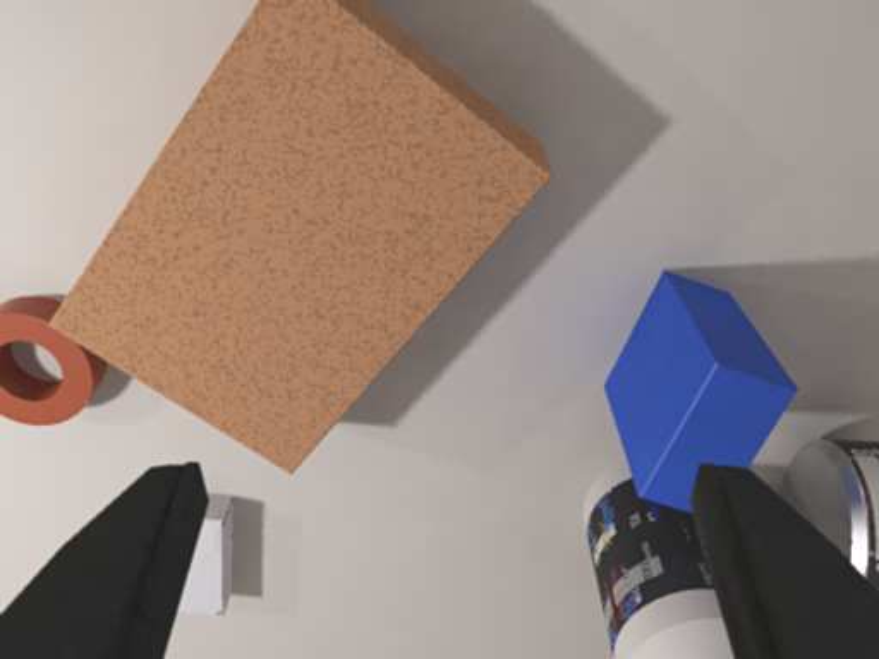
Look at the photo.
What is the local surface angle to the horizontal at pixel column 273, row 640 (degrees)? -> 0
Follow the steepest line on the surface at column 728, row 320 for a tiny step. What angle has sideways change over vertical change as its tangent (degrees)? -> 0
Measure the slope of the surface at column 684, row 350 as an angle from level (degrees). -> 90
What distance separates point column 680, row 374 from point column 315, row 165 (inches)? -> 6.4
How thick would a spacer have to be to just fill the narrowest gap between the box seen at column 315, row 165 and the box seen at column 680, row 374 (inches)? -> 3.2
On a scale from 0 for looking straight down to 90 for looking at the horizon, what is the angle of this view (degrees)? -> 27
